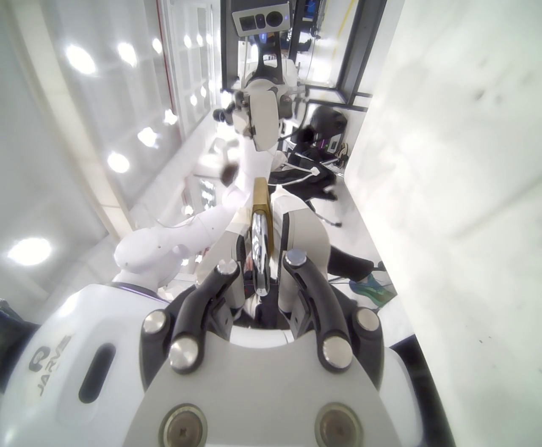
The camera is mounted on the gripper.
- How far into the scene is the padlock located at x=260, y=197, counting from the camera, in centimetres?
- Close to 11.1 centimetres.
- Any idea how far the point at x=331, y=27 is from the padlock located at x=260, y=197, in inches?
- Roughly 128.3 inches.
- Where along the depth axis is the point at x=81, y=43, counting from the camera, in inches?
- Maybe 96.6 inches.
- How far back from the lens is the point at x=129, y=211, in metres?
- I'd say 3.987 metres.
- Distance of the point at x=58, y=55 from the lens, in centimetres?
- I'd estimate 222.8 centimetres.
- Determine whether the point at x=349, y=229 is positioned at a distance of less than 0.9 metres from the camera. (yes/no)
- No
